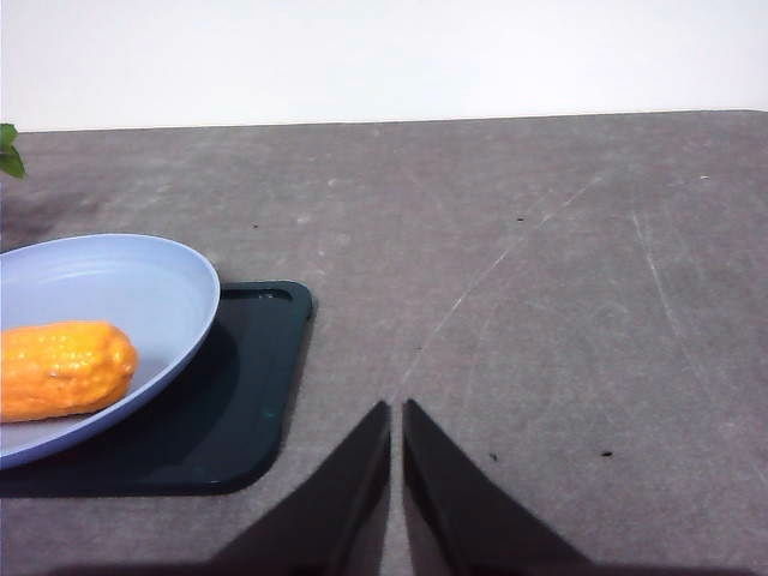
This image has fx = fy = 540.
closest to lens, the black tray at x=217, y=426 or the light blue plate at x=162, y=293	the black tray
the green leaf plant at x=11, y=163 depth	442 millimetres
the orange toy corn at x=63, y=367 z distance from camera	249 millimetres
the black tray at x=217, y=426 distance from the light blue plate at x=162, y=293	129 millimetres
